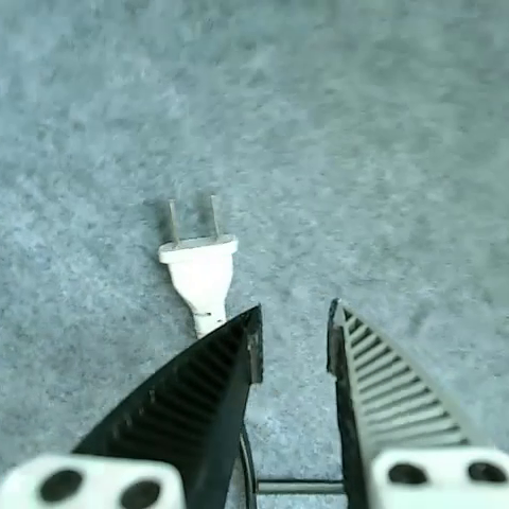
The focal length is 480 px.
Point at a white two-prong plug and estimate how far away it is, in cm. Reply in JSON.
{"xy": [199, 262], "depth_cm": 15.3}
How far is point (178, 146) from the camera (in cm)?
15.4
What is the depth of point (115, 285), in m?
0.162
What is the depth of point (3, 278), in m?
0.157
